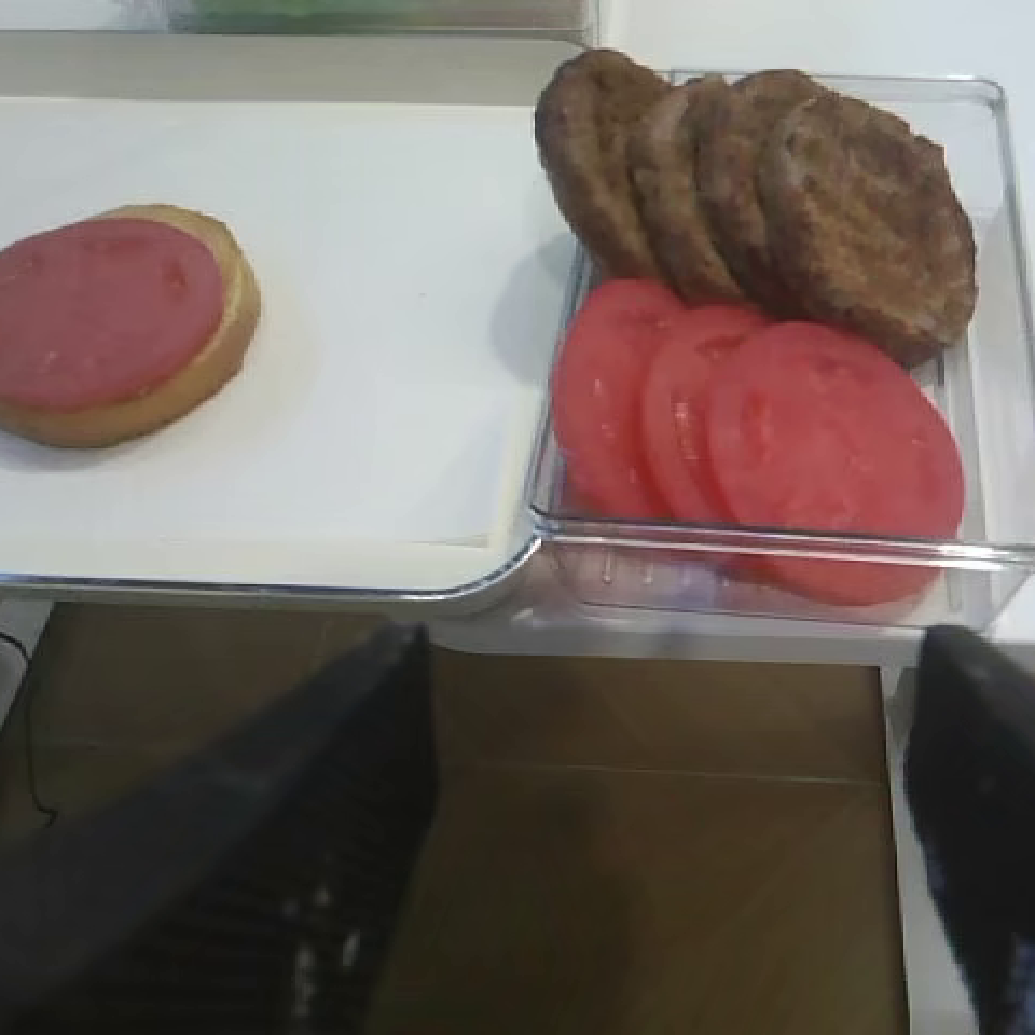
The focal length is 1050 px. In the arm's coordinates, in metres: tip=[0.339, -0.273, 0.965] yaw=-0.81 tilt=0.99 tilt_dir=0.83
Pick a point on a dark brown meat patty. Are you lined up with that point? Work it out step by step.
Dark brown meat patty: pixel (663, 139)
Where the gripper would land if it went straight down: (733, 960)
Error right in the picture: about -0.012 m
Error up in the picture: about 0.218 m
Picture right, in the arm's axes = (cos(yaw), sin(yaw)) = (cos(-0.81), sin(-0.81)) = (0.689, -0.724)
Picture up, in the arm's axes = (-sin(yaw), cos(yaw)) = (0.724, 0.689)
Move = error right * picture right + error up * picture up = -0.012 * (0.689, -0.724) + 0.218 * (0.724, 0.689) = (0.150, 0.159) m
New position = tip + move = (0.339, -0.273) + (0.150, 0.159) = (0.489, -0.114) m
Length of the move = sqrt(0.150^2 + 0.159^2) = 0.219 m
Lined up (within 0.02 m)? 0.219 >= 0.02, so no
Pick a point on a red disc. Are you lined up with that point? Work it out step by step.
Red disc: pixel (98, 307)
Where the gripper would land if it went straight down: (733, 960)
Error right in the picture: about -0.193 m
Error up in the picture: about 0.186 m
Picture right, in the arm's axes = (cos(yaw), sin(yaw)) = (cos(-0.81), sin(-0.81)) = (0.689, -0.724)
Picture up, in the arm's axes = (-sin(yaw), cos(yaw)) = (0.724, 0.689)
Move = error right * picture right + error up * picture up = -0.193 * (0.689, -0.724) + 0.186 * (0.724, 0.689) = (0.002, 0.268) m
New position = tip + move = (0.339, -0.273) + (0.002, 0.268) = (0.341, -0.005) m
Length of the move = sqrt(0.002^2 + 0.268^2) = 0.268 m
Lined up (within 0.02 m)? 0.268 >= 0.02, so no
